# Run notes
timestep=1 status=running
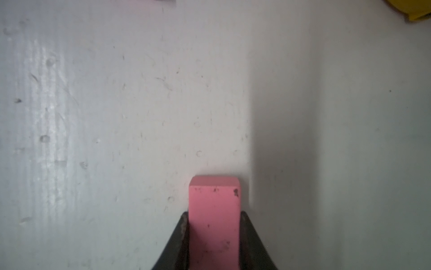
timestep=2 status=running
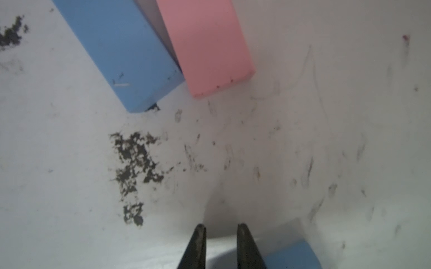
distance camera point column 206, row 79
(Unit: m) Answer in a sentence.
The depth at point column 206, row 79 is 0.079 meters.
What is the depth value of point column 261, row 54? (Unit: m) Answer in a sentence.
The z-distance from the camera to point column 261, row 54 is 0.091 meters.
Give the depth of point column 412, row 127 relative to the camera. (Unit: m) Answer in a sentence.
The camera's distance to point column 412, row 127 comes out to 0.091 meters.
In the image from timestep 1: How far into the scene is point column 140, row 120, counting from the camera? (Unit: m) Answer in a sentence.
The camera is separated from point column 140, row 120 by 0.088 meters.
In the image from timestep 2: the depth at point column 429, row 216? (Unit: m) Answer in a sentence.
From the look of it, point column 429, row 216 is 0.095 meters from the camera.
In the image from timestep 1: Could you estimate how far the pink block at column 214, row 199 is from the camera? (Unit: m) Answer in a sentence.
The distance from the camera to the pink block at column 214, row 199 is 0.082 meters.
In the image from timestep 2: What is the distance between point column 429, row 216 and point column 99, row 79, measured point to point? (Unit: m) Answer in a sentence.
Between point column 429, row 216 and point column 99, row 79, the distance is 0.182 meters.
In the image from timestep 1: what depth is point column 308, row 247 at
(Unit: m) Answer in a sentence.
Point column 308, row 247 is at a depth of 0.126 meters.
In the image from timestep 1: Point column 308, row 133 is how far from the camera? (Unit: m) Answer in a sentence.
From the lens, point column 308, row 133 is about 0.122 meters away.
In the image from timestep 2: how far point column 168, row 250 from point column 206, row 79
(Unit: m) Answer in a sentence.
Taking depth into account, point column 168, row 250 and point column 206, row 79 are 0.087 meters apart.
